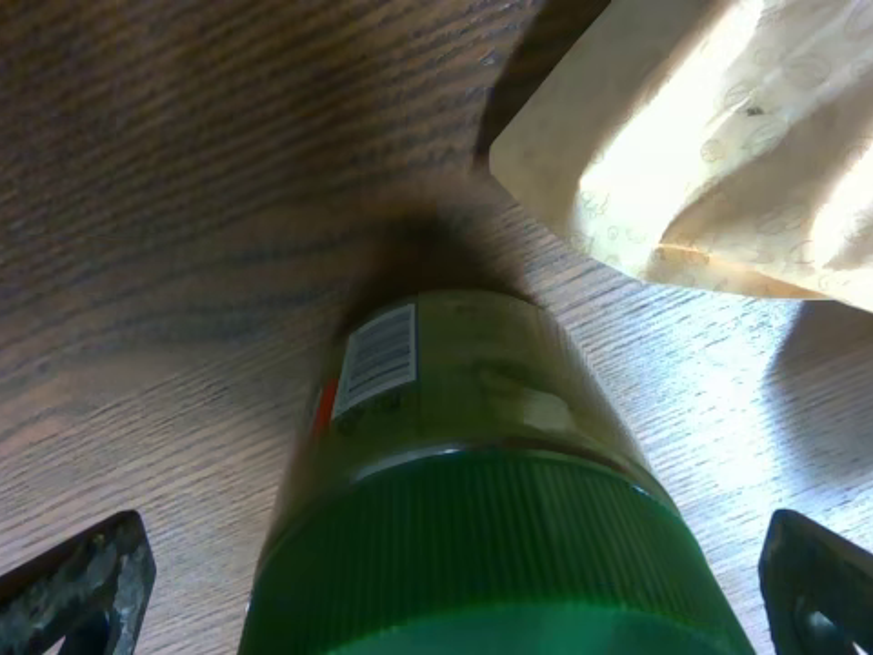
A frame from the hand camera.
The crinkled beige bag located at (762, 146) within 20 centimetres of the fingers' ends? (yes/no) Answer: Yes.
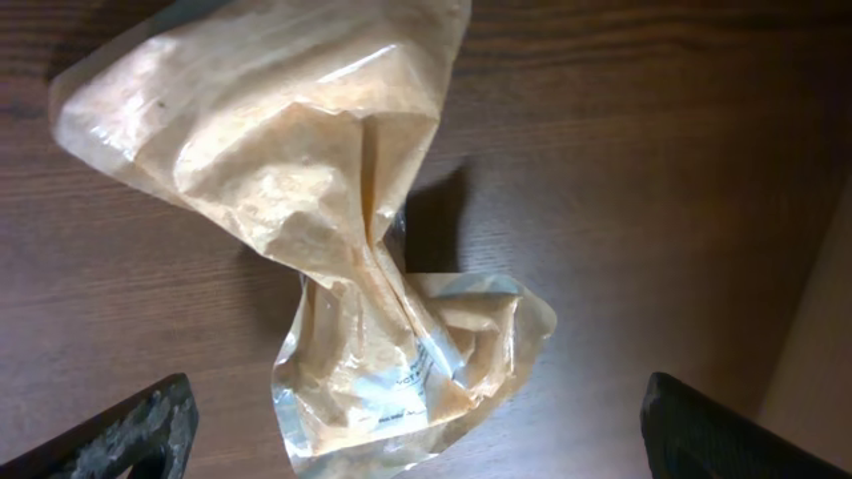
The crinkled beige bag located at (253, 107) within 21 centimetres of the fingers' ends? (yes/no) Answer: Yes.
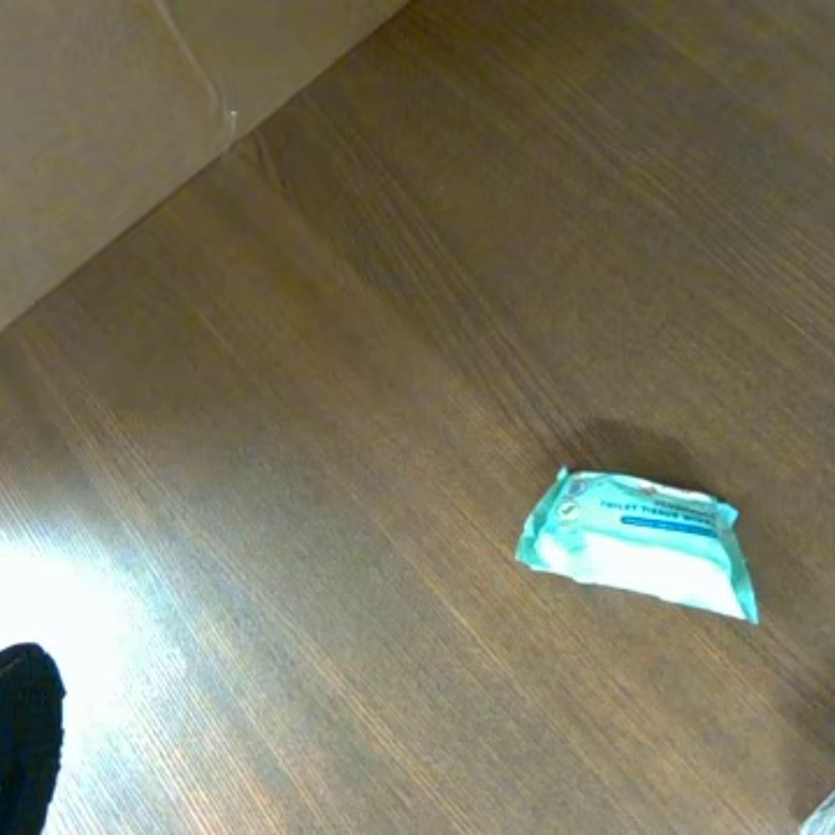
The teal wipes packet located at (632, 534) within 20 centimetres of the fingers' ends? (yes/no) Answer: No.
